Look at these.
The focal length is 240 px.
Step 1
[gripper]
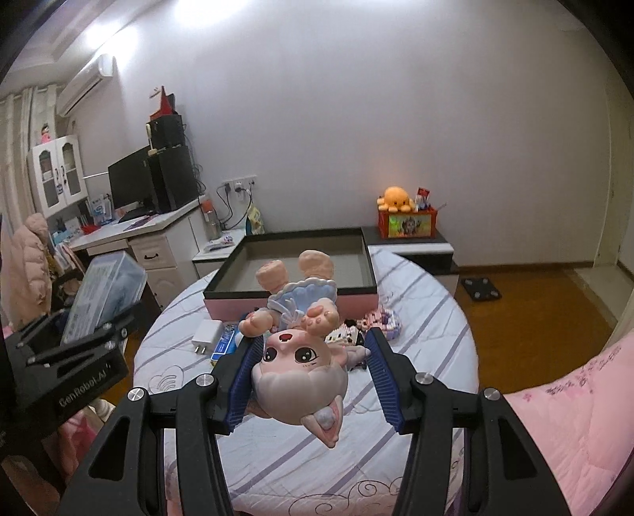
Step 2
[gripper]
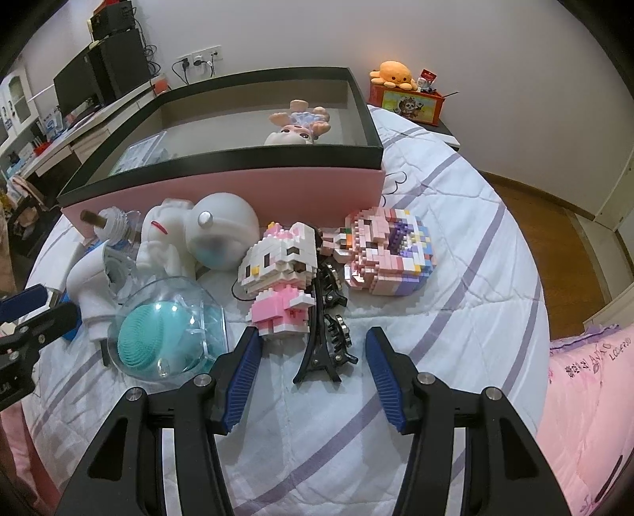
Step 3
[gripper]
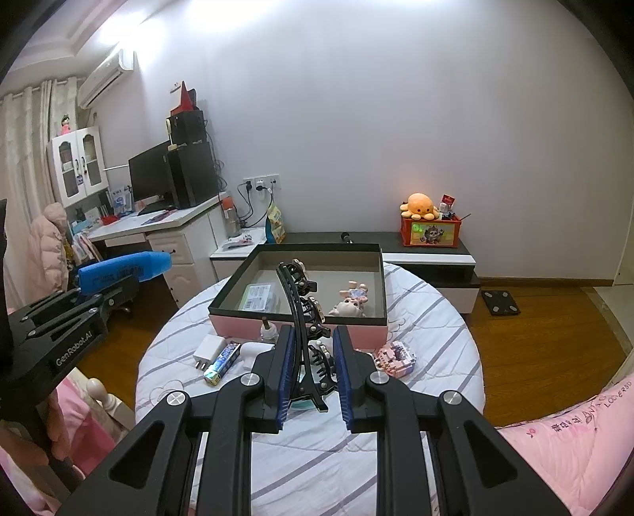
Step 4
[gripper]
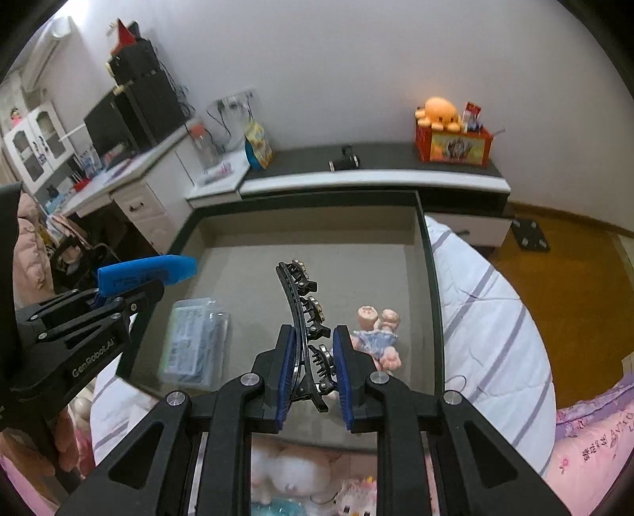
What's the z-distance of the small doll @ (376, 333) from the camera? About 16.6 cm
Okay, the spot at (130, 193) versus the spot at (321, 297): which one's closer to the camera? The spot at (321, 297)
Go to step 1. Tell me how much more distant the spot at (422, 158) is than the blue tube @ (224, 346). About 92.3 cm
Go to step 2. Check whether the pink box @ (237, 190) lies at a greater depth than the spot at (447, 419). Yes
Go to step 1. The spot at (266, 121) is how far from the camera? About 122.9 cm
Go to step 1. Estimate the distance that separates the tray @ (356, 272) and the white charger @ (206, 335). About 30.0 cm
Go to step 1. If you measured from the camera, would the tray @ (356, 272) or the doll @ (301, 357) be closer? The doll
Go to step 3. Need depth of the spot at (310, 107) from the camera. About 115.1 cm
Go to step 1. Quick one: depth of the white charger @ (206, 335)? About 34.1 cm
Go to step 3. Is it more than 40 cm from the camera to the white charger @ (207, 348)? No
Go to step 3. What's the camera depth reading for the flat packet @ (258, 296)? About 41.9 cm
